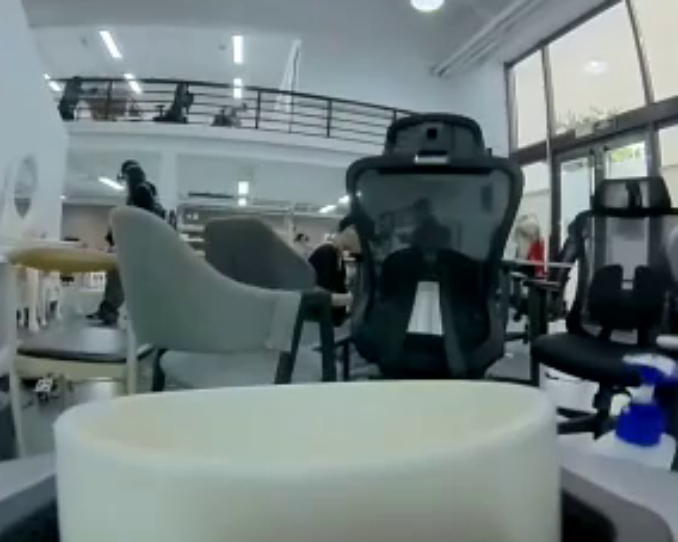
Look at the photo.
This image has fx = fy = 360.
> Say which is nearer to the lens: the point at (297, 330) or the point at (502, 333).
point at (297, 330)
> Please give distance of the point at (65, 44) from the point at (502, 333). I need it in mm. Leave out the unit.
7909
> Judging by depth only, is the point at (165, 15) nearer to the viewer than the point at (385, 333)?
no
